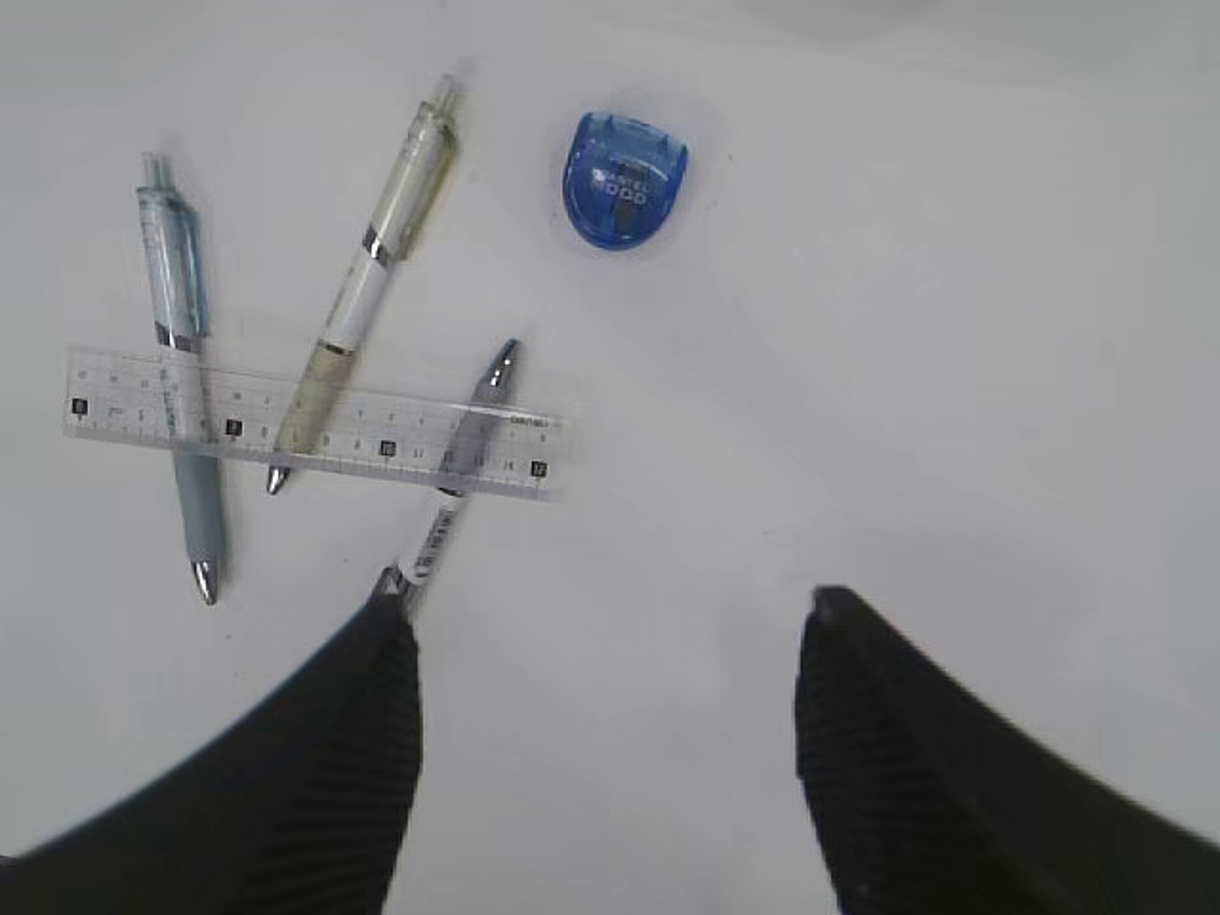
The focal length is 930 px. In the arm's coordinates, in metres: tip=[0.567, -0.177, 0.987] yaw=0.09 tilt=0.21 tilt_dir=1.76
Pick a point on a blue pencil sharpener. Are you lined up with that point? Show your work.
Blue pencil sharpener: pixel (624, 182)
Going straight down, the gripper lands at: (605, 369)
Error right in the image ≈ 0.007 m
Error up in the image ≈ 0.062 m
Image right, in the arm's axes = (cos(yaw), sin(yaw)) = (cos(0.09), sin(0.09)) = (0.996, 0.090)
Image up, in the arm's axes = (-sin(yaw), cos(yaw)) = (-0.090, 0.996)
Move = error right · image right + error up · image up = 0.007 · (0.996, 0.090) + 0.062 · (-0.090, 0.996) = (0.001, 0.062) m
New position = tip + move = (0.567, -0.177) + (0.001, 0.062) = (0.568, -0.115) m
Distance to move = √(0.001² + 0.062²) = 0.062 m
Lined up (within 0.02 m)? 0.062 ≥ 0.02, so no
